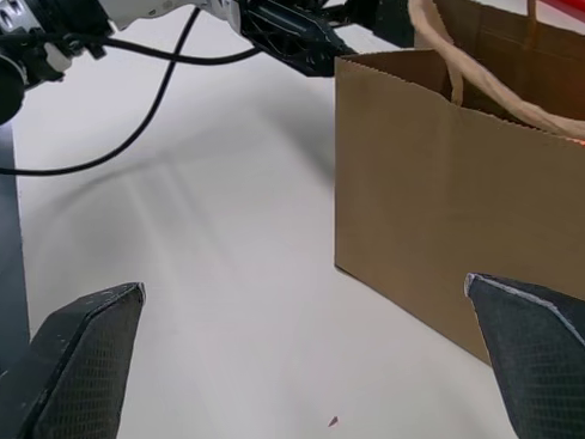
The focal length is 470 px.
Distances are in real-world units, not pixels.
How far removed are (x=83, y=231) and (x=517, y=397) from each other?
32.7 cm

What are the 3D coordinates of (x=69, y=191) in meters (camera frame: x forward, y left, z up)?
(0.370, 0.179, 0.022)

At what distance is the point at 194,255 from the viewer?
319 mm

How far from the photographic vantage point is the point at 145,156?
38.7 cm

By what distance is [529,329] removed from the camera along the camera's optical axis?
0.267ft

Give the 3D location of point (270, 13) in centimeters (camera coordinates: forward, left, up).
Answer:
(26.2, 1.2, 11.2)

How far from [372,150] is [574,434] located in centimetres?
16.9

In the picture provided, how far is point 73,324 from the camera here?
0.071 meters

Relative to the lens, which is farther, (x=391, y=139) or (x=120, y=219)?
(x=120, y=219)

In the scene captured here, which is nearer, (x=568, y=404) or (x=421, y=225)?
(x=568, y=404)

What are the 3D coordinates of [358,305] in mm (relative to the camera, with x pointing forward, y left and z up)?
(279, -38, -51)

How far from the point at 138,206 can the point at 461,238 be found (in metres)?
0.238

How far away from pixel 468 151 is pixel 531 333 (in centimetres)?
12.2

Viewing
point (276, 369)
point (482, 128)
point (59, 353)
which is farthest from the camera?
point (276, 369)

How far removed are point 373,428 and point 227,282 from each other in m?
0.124

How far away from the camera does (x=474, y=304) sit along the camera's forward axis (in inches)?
4.04

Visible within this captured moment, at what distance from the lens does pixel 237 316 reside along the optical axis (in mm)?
285

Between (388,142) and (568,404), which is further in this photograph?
(388,142)

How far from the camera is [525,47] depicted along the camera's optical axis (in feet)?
0.769

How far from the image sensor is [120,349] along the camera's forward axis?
0.275 feet

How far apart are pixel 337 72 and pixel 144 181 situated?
0.210m

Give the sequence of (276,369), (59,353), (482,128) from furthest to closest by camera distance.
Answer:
1. (276,369)
2. (482,128)
3. (59,353)

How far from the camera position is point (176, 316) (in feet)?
0.949
